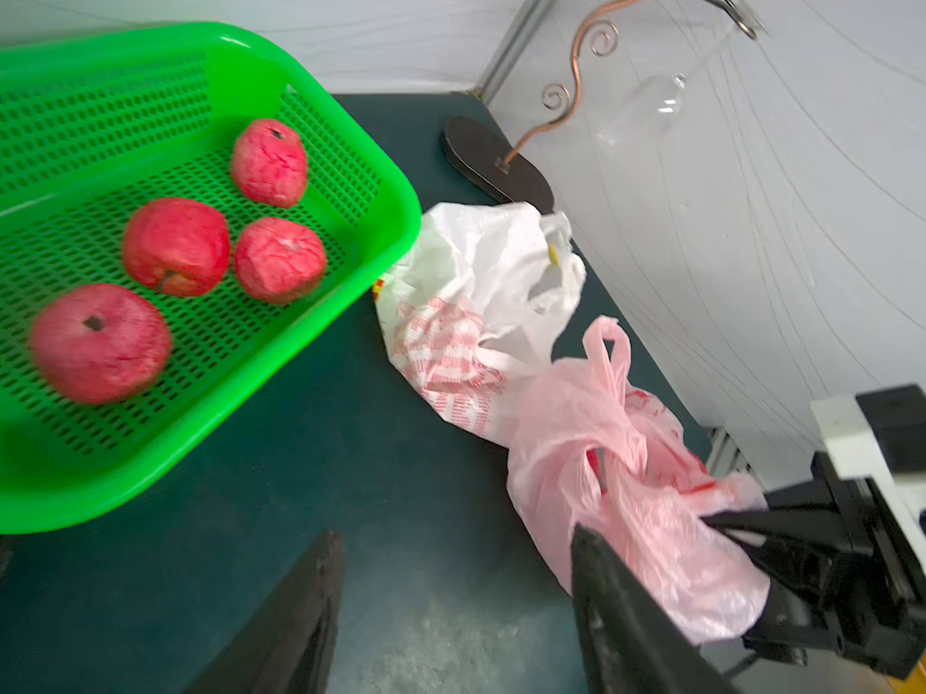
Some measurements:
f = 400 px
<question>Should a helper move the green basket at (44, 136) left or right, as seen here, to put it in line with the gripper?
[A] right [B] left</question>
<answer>A</answer>
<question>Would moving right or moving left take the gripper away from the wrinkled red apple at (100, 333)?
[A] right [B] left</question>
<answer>A</answer>
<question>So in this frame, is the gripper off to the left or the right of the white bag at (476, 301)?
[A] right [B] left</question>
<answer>B</answer>
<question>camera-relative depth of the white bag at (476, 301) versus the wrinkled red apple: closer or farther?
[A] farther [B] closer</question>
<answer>A</answer>
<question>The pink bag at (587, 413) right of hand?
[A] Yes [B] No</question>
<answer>A</answer>
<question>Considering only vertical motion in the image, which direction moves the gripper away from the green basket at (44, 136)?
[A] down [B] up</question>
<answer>A</answer>
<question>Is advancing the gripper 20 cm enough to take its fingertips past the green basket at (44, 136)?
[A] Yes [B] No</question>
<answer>B</answer>
